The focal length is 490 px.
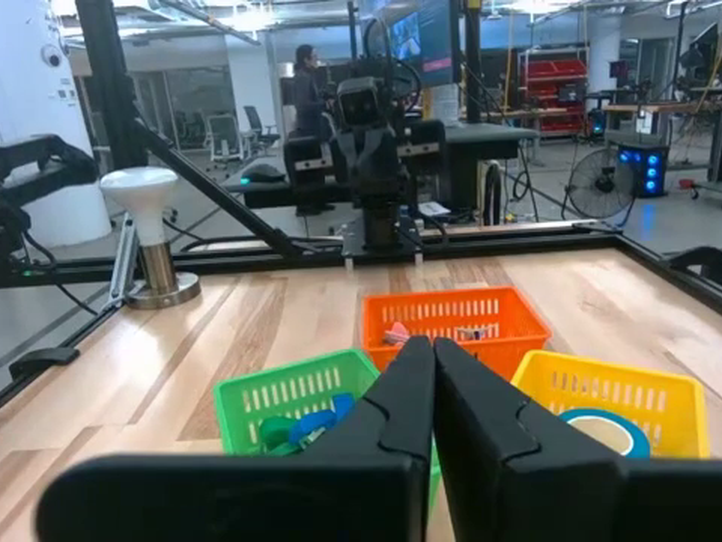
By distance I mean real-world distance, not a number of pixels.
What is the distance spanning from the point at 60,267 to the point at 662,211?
12.340 feet

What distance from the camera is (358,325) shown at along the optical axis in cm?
56.1

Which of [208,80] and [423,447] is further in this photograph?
[208,80]

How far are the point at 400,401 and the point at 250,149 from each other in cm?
425.7

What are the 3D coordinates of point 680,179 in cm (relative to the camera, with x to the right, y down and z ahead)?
(252.2, -71.9, 370.0)

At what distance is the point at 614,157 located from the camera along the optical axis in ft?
10.969

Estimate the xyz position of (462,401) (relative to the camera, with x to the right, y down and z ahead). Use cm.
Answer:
(1.6, 2.0, 7.4)

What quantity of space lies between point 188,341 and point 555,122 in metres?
4.186

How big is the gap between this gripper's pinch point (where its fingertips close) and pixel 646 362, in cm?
41.2

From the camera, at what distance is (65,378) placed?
502 millimetres

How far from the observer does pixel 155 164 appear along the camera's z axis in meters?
0.747

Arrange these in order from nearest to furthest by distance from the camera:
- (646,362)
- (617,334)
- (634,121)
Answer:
(646,362) → (617,334) → (634,121)

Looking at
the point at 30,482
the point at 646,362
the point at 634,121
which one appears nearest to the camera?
the point at 30,482

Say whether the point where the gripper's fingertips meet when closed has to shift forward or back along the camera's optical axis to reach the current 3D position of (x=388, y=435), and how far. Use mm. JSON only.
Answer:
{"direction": "back", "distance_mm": 46}

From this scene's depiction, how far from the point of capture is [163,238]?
2.187 feet

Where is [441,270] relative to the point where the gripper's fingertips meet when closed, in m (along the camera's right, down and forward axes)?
(0.103, -0.020, 0.605)

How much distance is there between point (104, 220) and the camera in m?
3.612

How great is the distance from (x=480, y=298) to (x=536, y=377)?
0.460 ft

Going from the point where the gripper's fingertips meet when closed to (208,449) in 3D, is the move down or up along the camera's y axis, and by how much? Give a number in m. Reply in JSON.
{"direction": "down", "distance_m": 0.117}

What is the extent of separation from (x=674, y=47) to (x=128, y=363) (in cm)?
453.9

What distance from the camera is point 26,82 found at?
124.76 inches

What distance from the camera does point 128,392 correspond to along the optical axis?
46.7 cm

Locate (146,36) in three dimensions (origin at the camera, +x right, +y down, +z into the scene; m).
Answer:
(-1.666, -1.822, 3.871)

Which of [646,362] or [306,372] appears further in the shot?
[646,362]

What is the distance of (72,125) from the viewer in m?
3.312

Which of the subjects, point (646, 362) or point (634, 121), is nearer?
point (646, 362)

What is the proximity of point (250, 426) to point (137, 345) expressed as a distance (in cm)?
26.5
